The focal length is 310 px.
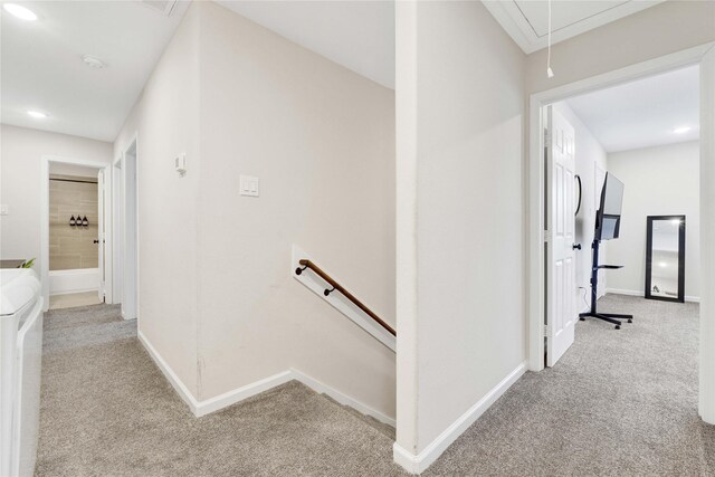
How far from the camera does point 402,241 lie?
1.42m

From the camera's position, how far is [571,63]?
7.18 feet

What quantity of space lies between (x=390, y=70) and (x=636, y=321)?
4.03 m

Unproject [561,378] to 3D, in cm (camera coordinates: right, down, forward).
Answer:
(147, 101, 226)

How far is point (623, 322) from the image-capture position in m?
3.69

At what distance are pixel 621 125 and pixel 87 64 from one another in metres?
6.00

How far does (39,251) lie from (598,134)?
7882 mm

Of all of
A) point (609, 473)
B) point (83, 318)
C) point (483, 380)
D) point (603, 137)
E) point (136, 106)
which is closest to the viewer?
point (609, 473)

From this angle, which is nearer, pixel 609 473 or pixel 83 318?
pixel 609 473

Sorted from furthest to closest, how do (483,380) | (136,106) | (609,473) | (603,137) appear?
(603,137)
(136,106)
(483,380)
(609,473)

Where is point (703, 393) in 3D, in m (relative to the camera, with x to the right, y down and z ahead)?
(1.92, 0.86, 1.73)

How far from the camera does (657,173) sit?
506 cm

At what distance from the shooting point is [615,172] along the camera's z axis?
216 inches

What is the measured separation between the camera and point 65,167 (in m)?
5.61

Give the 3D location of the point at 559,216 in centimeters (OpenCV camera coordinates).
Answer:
(170, -19, 262)

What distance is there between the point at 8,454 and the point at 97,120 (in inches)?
165

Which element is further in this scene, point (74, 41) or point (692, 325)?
point (692, 325)

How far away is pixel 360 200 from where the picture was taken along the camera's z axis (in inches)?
109

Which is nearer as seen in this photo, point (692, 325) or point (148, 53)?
point (148, 53)

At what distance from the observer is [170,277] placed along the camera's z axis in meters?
2.22

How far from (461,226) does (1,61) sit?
3.75 m

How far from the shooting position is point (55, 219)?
5910mm

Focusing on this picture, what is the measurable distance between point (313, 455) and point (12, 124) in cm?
532
